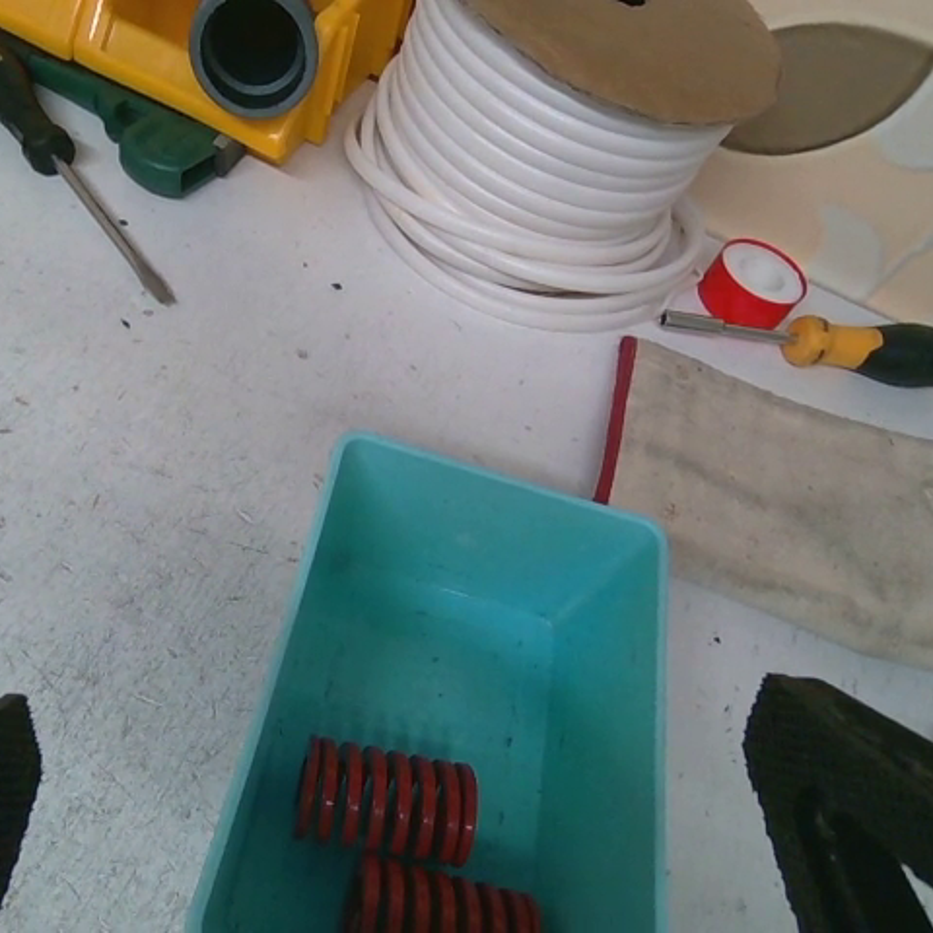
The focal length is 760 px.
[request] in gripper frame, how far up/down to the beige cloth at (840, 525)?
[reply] 9.7 cm down.
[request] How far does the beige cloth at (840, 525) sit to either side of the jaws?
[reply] 19.8 cm to the right.
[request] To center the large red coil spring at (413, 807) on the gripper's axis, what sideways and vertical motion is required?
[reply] 1.0 cm to the right, 11.6 cm down.
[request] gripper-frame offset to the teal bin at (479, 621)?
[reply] 3.6 cm to the right, 10.8 cm down, 15.6 cm forward.
